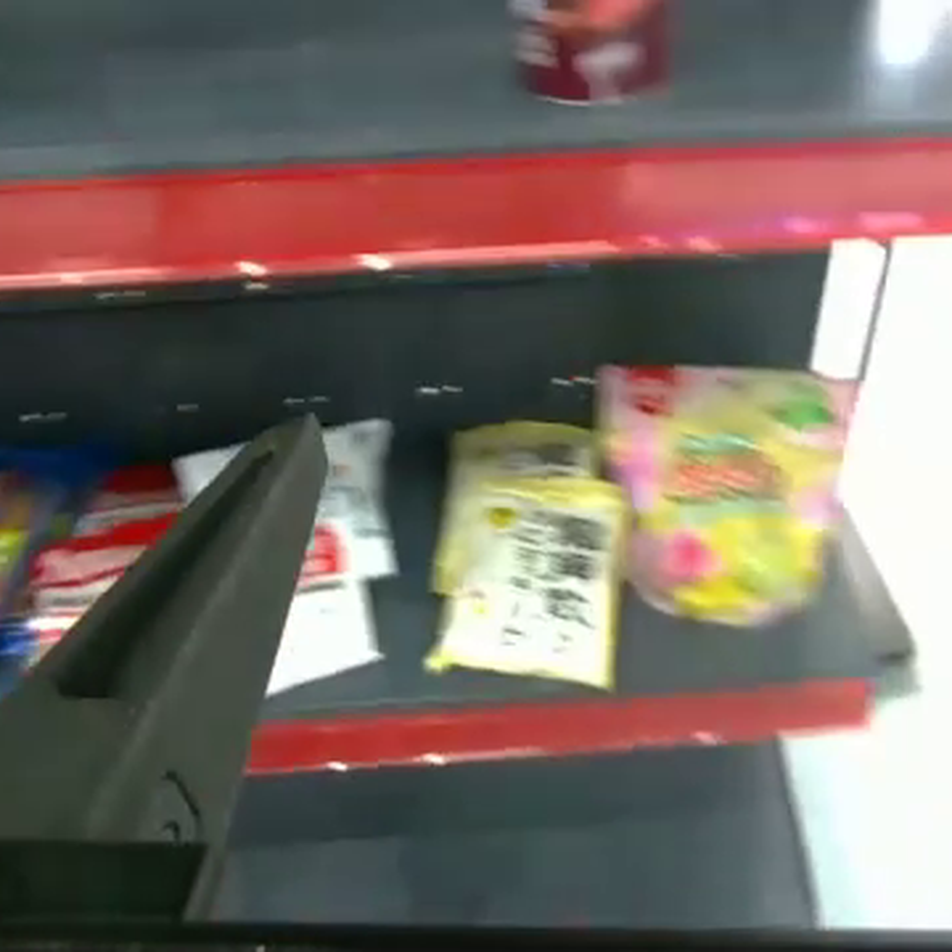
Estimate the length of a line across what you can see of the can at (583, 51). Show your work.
Actual size ≈ 6.2 cm
Edges: (516, 51), (667, 51)
Size in pixels = 667 - 516 = 151 px
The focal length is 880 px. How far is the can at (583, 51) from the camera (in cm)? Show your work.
Depth = focal length * actual size / size in pixels = 880 * 6.2 / 151 = 36.1 cm
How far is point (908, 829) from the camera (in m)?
1.132
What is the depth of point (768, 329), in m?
0.798
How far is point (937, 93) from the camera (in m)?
0.365
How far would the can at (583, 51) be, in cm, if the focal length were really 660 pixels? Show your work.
Depth = focal length * actual size / size in pixels = 660 * 6.2 / 151 = 27.1 cm
